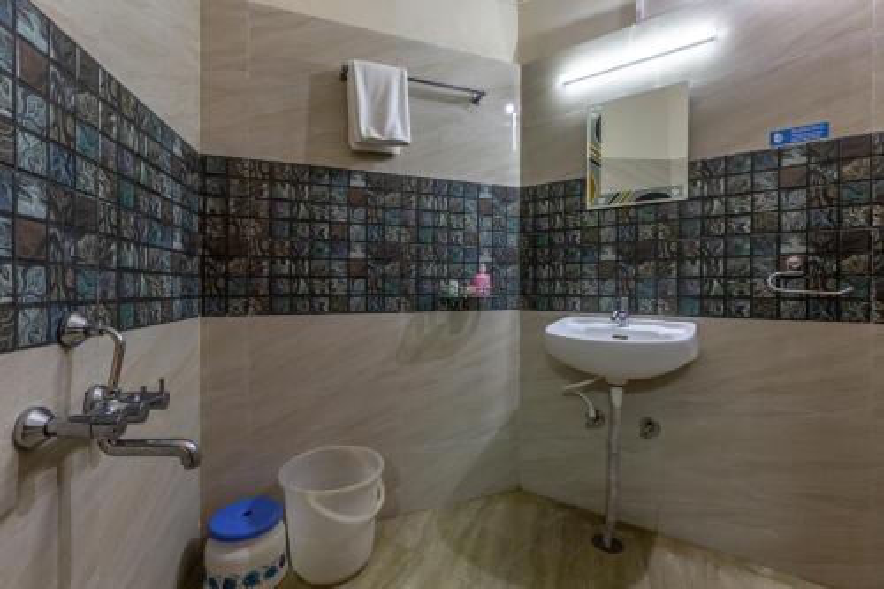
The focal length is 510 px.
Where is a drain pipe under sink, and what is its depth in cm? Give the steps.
Location: (612, 476)
Edge pixels: (609, 550), (617, 388)
Size in pixels = sqrt((617 - 609)**2 + (550 - 388)**2) = 162 px
Actual size ~ 51.5 cm
Depth = focal length * actual size / size in pixels = 510 * 51.5 / 162 = 162.1 cm
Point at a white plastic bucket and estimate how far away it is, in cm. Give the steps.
Location: (331, 510)
Edge pixels: (320, 584), (342, 446)
Size in pixels = sqrt((342 - 320)**2 + (584 - 446)**2) = 140 px
Actual size ~ 39.3 cm
Depth = focal length * actual size / size in pixels = 510 * 39.3 / 140 = 143.2 cm
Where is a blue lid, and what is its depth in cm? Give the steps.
Location: (244, 519)
Edge pixels: (209, 531), (281, 508)
Size in pixels = sqrt((281 - 209)**2 + (531 - 508)**2) = 76 px
Actual size ~ 21.0 cm
Depth = focal length * actual size / size in pixels = 510 * 21.0 / 76 = 140.9 cm
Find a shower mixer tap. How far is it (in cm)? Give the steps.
Location: (105, 409)
Edge pixels: (30, 407), (198, 453)
Size in pixels = sqrt((198 - 30)**2 + (453 - 407)**2) = 174 px
Actual size ~ 29.3 cm
Depth = focal length * actual size / size in pixels = 510 * 29.3 / 174 = 85.9 cm
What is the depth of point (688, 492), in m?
1.622
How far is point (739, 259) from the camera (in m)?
1.537
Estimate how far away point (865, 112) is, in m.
1.366
